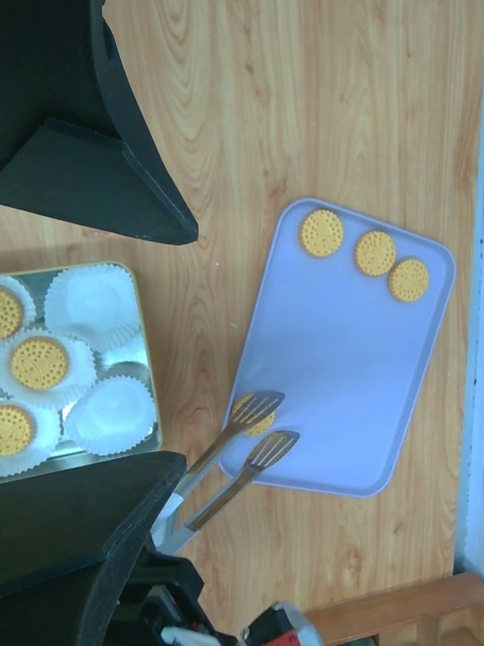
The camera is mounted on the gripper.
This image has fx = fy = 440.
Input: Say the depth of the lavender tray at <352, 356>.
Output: 493 millimetres
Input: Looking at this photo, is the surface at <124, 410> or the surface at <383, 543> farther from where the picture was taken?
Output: The surface at <383, 543>
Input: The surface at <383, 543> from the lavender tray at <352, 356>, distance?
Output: 256 millimetres
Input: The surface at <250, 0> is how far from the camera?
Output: 420 millimetres
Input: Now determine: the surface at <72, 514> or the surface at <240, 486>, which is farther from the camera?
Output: The surface at <240, 486>
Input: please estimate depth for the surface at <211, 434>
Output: 465 millimetres
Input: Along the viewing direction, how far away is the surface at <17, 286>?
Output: 387 millimetres
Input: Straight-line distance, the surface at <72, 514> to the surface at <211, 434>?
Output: 384 millimetres
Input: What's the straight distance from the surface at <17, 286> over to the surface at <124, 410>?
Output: 149 millimetres
